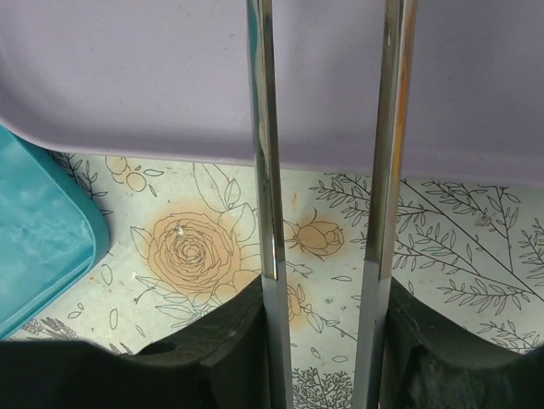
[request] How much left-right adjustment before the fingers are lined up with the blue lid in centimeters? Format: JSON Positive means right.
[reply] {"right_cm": -13.3}
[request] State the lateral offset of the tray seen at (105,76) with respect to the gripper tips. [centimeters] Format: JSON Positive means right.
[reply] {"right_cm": -8.0}
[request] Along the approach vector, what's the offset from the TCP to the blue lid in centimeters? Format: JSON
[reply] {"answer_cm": 2.4}
